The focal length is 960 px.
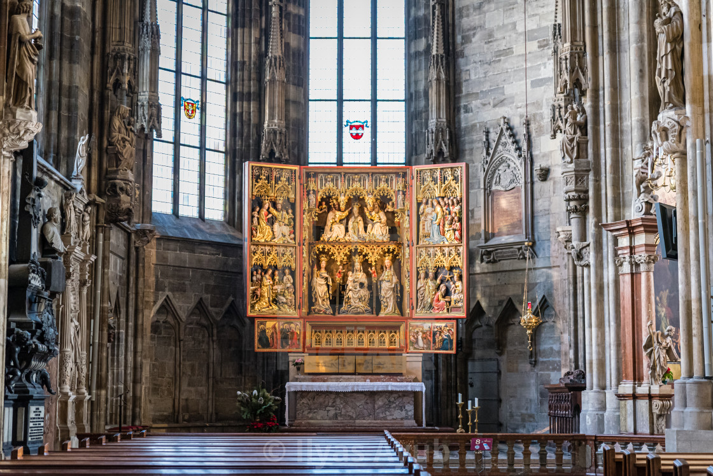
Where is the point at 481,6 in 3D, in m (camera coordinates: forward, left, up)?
(23.69, -3.08, 5.72)

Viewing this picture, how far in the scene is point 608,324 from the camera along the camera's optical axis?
1648 cm

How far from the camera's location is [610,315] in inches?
643

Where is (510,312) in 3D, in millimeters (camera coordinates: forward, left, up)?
(22469, -3611, -1750)

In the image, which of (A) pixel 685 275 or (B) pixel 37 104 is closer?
(A) pixel 685 275

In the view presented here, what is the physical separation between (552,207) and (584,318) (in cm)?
350

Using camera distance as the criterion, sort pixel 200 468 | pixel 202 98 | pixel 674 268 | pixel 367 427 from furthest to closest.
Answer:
1. pixel 202 98
2. pixel 367 427
3. pixel 674 268
4. pixel 200 468

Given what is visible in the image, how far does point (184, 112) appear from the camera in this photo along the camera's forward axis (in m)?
23.2

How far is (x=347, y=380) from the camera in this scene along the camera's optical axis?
64.5 ft

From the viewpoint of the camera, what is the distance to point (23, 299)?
39.4 ft

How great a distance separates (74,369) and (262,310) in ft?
15.1

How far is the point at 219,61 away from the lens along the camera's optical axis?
23969 millimetres

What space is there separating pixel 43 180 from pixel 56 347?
120 inches

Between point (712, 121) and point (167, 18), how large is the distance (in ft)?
49.6

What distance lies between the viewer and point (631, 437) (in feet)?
43.5

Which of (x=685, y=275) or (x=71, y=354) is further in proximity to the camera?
(x=71, y=354)

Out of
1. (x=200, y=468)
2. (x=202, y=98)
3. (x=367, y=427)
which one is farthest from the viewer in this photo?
(x=202, y=98)

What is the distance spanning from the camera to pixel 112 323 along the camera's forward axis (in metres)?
18.5

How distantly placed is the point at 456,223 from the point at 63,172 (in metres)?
7.88

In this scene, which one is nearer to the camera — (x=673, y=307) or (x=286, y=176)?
(x=673, y=307)

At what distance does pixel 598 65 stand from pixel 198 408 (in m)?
11.7

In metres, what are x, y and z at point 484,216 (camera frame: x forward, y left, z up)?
(23.06, -3.08, 0.51)

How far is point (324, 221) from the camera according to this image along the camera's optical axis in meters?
20.7
